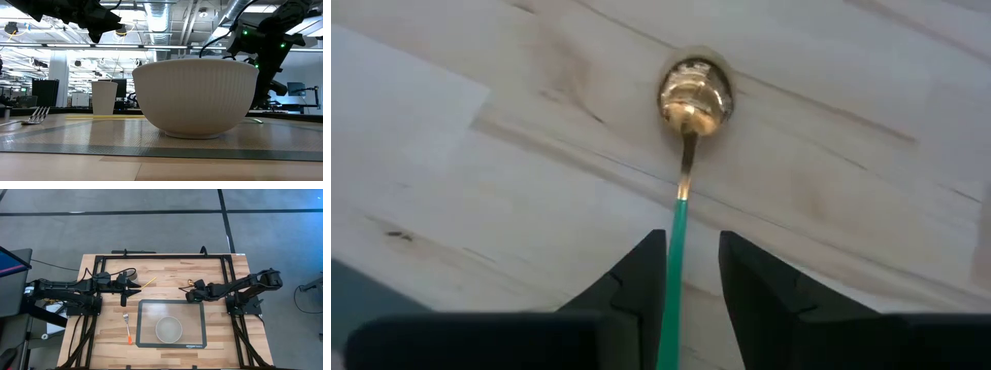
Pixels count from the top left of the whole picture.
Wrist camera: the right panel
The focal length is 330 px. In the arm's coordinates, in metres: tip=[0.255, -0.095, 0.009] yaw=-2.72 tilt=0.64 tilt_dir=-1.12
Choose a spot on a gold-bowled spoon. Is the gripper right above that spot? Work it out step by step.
Gold-bowled spoon: at (692, 104)
Spot straight below the gripper: (688, 249)
Offset right in the image ≈ 0.002 m
Offset up in the image ≈ 0.058 m
Image right, in the arm's axes = (cos(yaw), sin(yaw)) = (cos(-2.72), sin(-2.72)) = (-0.912, -0.409)
Image up, in the arm's axes = (-sin(yaw), cos(yaw)) = (0.409, -0.912)
Move = offset right × image right + offset up × image up = 0.002 × (-0.912, -0.409) + 0.058 × (0.409, -0.912) = (0.022, -0.054) m
Goal = tip + move = (0.255, -0.095) + (0.022, -0.054) = (0.277, -0.149) m
Distance to move = √(0.022² + (-0.054)²) = 0.058 m
Lined up (within 0.02 m)? 0.058 ≥ 0.02, so no
